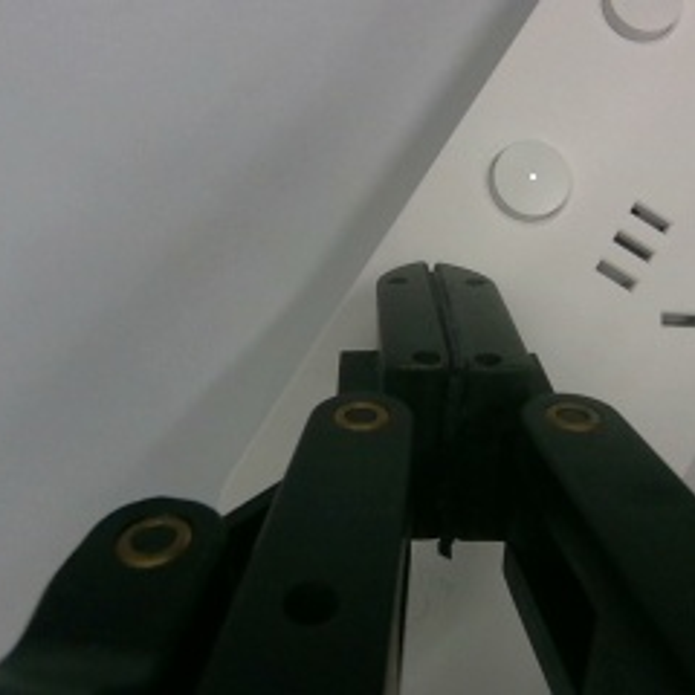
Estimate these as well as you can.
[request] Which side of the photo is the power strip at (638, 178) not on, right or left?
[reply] left
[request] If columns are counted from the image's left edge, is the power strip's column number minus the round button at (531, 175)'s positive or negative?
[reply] positive
